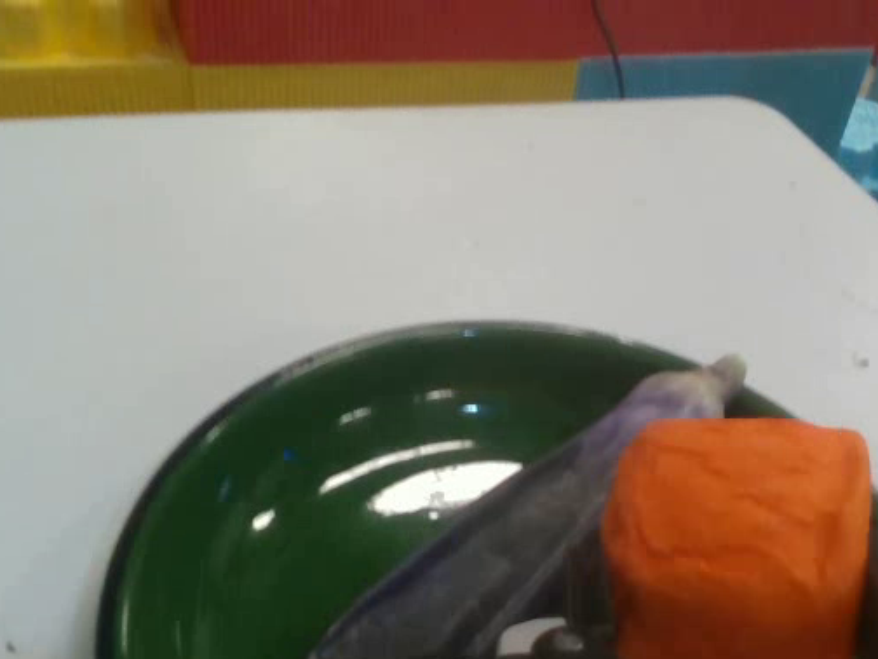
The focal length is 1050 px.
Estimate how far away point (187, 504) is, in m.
0.290
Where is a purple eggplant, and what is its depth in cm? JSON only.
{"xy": [483, 558], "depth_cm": 27.0}
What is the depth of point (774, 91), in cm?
95.7
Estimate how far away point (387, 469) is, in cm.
33.5
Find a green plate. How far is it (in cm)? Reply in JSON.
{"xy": [169, 576], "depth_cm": 27.6}
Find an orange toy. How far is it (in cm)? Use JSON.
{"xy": [741, 565], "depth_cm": 16.3}
